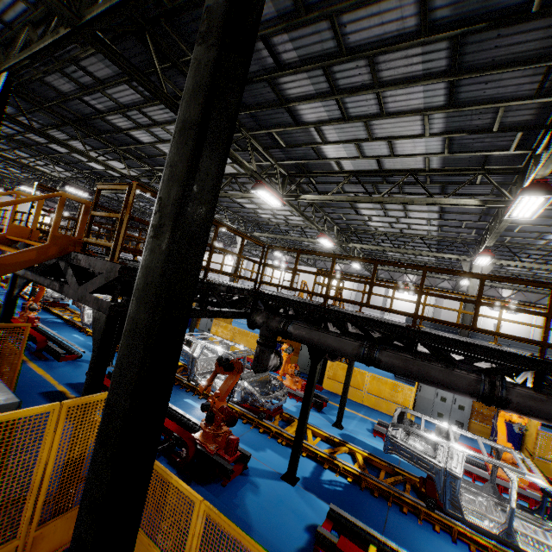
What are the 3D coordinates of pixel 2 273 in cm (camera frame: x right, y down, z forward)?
(-433, -3, 437)

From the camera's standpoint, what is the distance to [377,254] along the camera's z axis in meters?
23.6

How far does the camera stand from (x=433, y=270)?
5.73 metres

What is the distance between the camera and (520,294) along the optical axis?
24.8 meters

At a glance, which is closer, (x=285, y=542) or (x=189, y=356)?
(x=285, y=542)

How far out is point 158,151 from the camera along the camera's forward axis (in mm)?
12359

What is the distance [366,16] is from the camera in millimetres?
4664

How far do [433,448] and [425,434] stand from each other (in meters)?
1.80

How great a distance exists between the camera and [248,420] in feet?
28.9

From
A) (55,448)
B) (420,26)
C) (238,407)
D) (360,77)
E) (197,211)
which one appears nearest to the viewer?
(197,211)

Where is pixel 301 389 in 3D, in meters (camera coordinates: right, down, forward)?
(1.07, 4.78, 11.64)

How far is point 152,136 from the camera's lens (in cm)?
1103

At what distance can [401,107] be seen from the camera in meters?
6.50

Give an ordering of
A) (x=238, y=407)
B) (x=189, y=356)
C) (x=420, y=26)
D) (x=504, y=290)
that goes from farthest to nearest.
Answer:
1. (x=504, y=290)
2. (x=189, y=356)
3. (x=238, y=407)
4. (x=420, y=26)

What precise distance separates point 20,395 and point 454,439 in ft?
38.7

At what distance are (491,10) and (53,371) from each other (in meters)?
13.9

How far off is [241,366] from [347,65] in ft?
23.4

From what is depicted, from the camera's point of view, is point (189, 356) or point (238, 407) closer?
point (238, 407)

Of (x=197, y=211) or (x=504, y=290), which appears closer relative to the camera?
(x=197, y=211)

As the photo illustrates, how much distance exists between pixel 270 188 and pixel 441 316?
24.9 metres

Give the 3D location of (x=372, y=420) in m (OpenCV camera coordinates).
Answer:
(3.93, 5.90, 11.27)

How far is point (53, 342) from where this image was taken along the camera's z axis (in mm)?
11492

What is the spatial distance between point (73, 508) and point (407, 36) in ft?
30.6
